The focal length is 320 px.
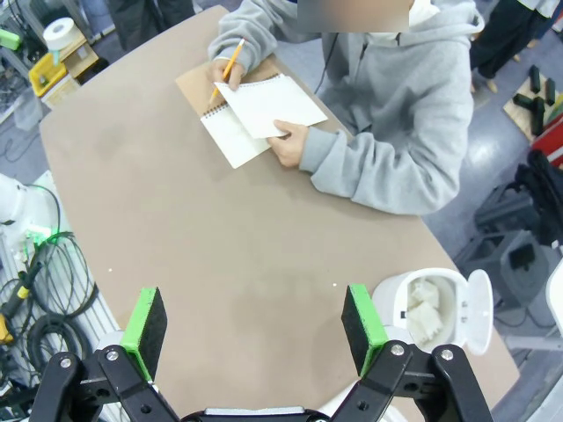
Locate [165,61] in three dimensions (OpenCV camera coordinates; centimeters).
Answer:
(-28.3, -38.5, 68.8)

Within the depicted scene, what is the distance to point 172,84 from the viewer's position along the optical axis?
2.192ft

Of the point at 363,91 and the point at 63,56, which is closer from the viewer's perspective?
the point at 363,91

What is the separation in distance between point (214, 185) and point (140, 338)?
519 millimetres

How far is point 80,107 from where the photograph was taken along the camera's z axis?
2.171ft

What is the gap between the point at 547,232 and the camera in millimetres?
1031

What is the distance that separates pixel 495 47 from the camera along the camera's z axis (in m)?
1.298

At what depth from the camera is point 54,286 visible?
27.28 inches

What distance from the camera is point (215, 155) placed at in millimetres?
620

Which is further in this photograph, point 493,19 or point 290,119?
point 493,19

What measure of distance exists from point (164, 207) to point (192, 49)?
408 mm

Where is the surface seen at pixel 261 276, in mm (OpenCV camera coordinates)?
(-34, 103, 561)

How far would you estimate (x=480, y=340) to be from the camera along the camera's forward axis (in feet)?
1.107

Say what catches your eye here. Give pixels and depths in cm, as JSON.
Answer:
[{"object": "white bin", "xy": [388, 298], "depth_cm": 45.8}]

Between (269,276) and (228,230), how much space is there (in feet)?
0.370

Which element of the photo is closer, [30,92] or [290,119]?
[290,119]

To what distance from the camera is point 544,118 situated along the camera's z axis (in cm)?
160.6

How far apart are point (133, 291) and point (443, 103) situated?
0.667 meters
